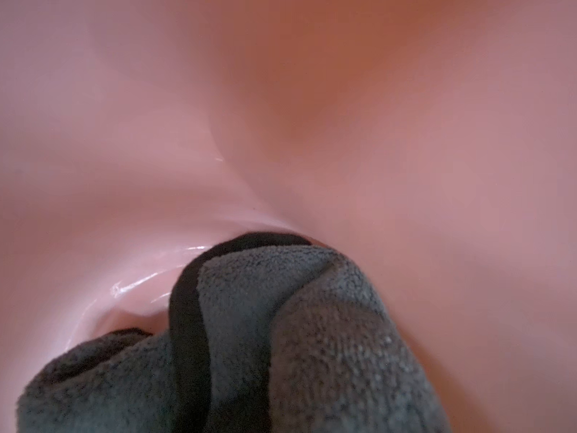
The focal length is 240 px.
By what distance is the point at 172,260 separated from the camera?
0.08 meters

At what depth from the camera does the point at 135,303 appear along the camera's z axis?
0.275ft

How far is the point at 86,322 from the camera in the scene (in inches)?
3.21

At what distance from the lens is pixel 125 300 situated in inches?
3.28

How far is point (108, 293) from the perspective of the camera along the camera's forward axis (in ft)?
0.27
